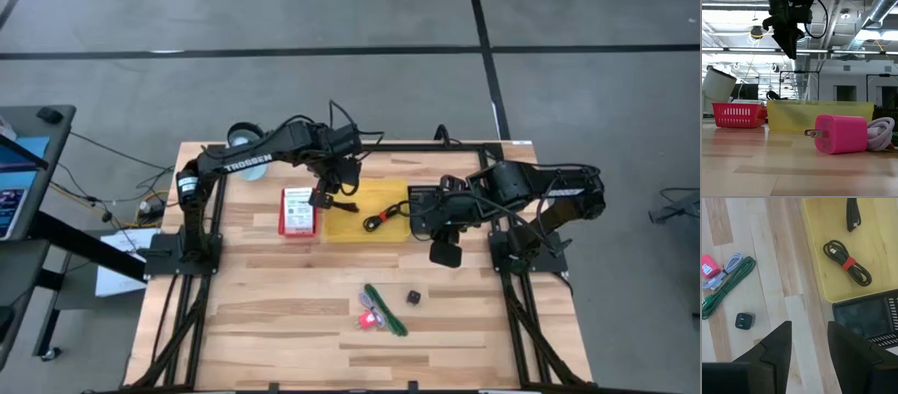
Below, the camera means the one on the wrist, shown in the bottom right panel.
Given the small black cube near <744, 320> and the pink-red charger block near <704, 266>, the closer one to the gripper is the small black cube.
